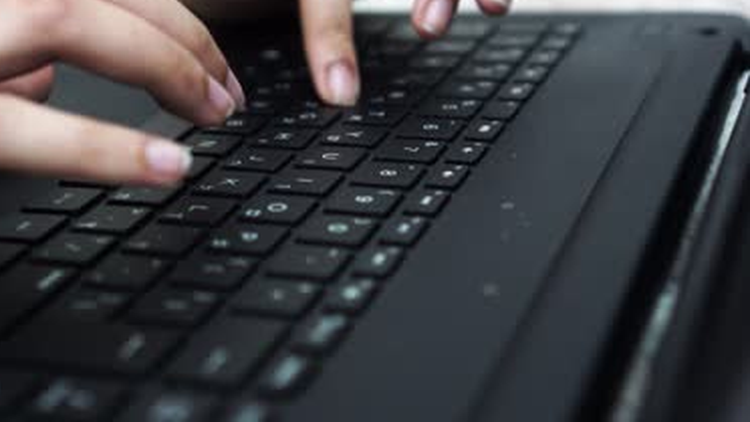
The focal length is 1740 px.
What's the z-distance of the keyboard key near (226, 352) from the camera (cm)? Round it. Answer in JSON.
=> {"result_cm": 28}
